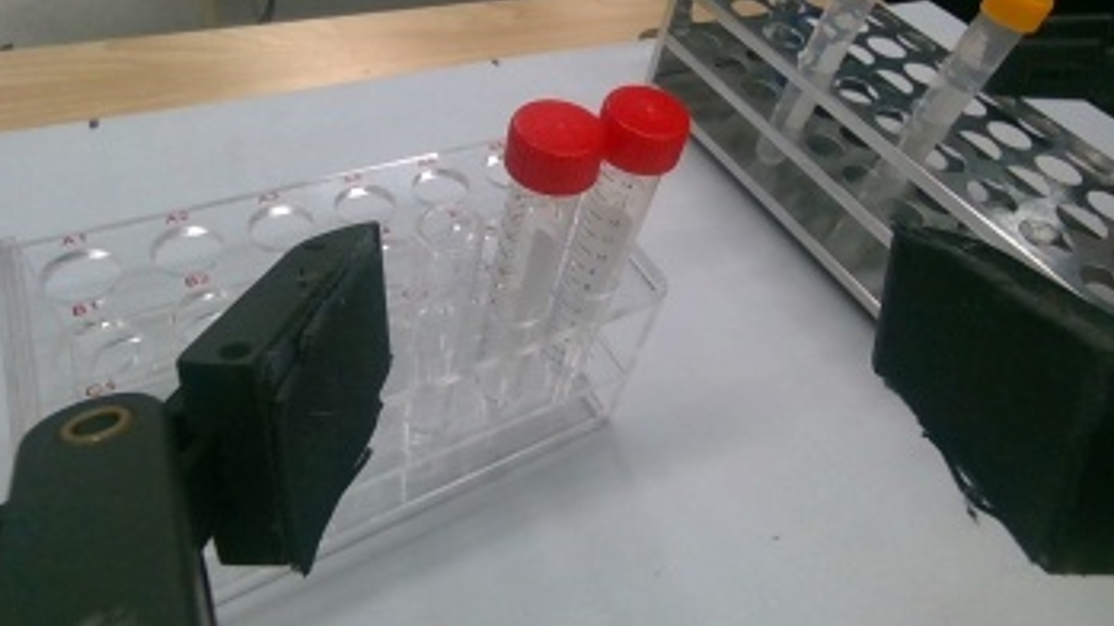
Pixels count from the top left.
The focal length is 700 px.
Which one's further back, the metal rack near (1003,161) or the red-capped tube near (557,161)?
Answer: metal rack
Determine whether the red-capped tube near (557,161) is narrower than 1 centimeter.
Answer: nope
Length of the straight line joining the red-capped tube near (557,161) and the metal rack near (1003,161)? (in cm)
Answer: 21.8
